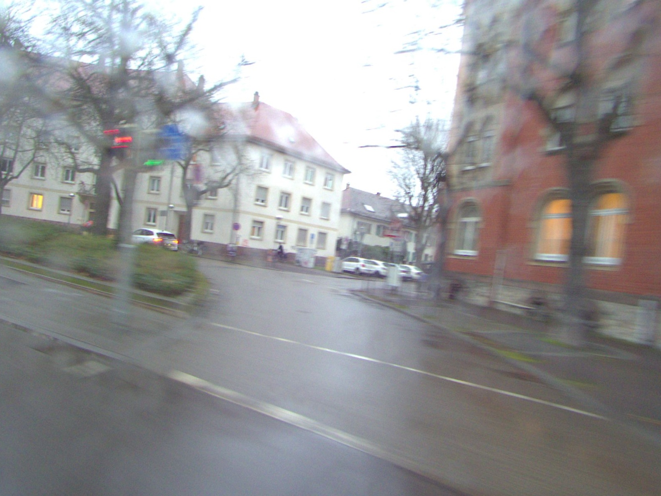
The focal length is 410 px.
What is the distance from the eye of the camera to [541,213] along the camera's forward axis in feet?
52.6

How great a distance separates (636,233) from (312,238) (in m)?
27.2

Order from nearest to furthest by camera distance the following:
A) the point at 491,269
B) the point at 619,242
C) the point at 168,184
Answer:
the point at 619,242, the point at 491,269, the point at 168,184

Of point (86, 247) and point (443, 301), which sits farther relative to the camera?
point (443, 301)

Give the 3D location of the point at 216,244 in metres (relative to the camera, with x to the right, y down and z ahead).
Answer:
(-10.43, -0.28, 36.74)

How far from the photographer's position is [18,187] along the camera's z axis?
131ft

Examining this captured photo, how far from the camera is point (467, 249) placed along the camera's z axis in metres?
19.5

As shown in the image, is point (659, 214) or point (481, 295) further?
point (481, 295)

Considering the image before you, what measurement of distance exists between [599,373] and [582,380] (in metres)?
1.11

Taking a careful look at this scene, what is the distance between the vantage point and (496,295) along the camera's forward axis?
683 inches

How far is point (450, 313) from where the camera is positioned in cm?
1410

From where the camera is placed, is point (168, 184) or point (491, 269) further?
point (168, 184)

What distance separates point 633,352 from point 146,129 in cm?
1141

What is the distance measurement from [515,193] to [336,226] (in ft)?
91.2

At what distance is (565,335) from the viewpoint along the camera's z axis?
9.78m

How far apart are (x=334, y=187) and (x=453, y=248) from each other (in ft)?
80.8

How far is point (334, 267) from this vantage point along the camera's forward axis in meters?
33.9

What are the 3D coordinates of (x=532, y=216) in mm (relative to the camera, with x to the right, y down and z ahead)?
(7861, -1177, 16290)

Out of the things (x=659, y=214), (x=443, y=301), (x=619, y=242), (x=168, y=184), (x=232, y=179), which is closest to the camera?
(x=659, y=214)

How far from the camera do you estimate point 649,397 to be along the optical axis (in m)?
6.21

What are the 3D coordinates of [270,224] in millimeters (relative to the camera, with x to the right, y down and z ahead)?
(-5635, -2121, 38156)

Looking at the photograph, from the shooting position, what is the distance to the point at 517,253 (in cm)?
1676

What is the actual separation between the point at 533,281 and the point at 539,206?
278 centimetres
